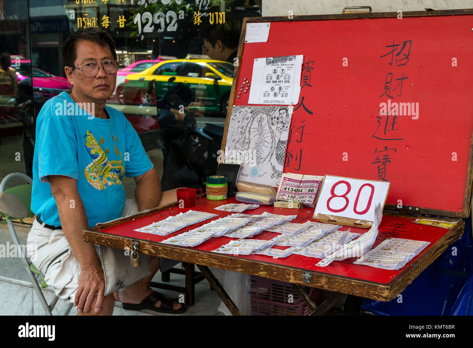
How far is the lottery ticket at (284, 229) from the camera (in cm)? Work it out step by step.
Edge pixels: (265, 230), (309, 225)
Actual size ≈ 17.7 cm
Apparent size = √((309 − 265)² + (230 − 225)²) = 44 px
Focal length ≈ 470 px
Distance = focal length × actual size ÷ apparent size = 470 × 17.7 ÷ 44 = 189.1 cm
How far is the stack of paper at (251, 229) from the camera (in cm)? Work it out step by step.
Edge pixels: (223, 235), (273, 224)
Actual size ≈ 19.8 cm
Apparent size = √((273 − 223)² + (235 − 224)²) = 51 px
Distance = focal length × actual size ÷ apparent size = 470 × 19.8 ÷ 51 = 182.5 cm
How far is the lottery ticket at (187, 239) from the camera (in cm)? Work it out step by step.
Edge pixels: (161, 242), (213, 232)
Actual size ≈ 19.6 cm
Apparent size = √((213 − 161)² + (242 − 232)²) = 53 px
Distance = focal length × actual size ÷ apparent size = 470 × 19.6 ÷ 53 = 173.8 cm
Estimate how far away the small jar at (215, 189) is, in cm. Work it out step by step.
Edge pixels: (216, 175), (216, 200)
Actual size ≈ 12.8 cm
Apparent size = 200 − 175 = 25 px
Distance = focal length × actual size ÷ apparent size = 470 × 12.8 ÷ 25 = 240.6 cm
